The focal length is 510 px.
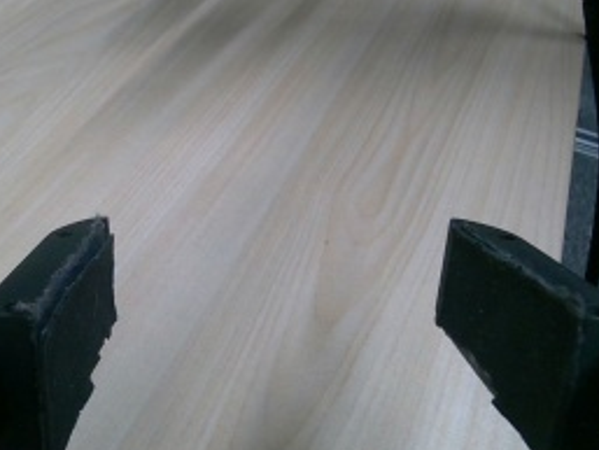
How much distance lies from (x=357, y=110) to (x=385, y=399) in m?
0.14

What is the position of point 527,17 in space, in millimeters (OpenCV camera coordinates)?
(131, -121, 311)

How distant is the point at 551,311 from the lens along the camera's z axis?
2.97 inches

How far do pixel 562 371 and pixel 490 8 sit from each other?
0.960 feet

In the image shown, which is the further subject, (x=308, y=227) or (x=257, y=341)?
(x=308, y=227)

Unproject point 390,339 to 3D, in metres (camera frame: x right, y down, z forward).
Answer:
(0.029, 0.037, 0.168)

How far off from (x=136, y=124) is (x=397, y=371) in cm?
14.6

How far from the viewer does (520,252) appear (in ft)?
0.28

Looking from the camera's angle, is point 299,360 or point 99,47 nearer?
point 299,360

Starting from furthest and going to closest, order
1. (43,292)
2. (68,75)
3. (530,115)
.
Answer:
(530,115)
(68,75)
(43,292)

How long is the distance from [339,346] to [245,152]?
0.09 meters

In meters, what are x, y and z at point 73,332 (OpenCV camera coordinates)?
(-0.034, 0.016, 0.072)

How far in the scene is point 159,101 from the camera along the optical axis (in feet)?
0.75

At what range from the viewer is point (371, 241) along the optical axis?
19.2 cm

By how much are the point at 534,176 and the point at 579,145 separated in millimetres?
1149

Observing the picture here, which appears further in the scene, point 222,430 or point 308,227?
point 308,227

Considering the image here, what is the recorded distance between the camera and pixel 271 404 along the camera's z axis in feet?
0.49

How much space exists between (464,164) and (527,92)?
69 mm

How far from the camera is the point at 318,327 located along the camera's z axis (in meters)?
0.17

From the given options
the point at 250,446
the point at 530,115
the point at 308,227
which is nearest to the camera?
the point at 250,446

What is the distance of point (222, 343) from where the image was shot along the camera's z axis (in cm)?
15.9

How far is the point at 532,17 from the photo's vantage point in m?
0.31

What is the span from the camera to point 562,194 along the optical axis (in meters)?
0.22
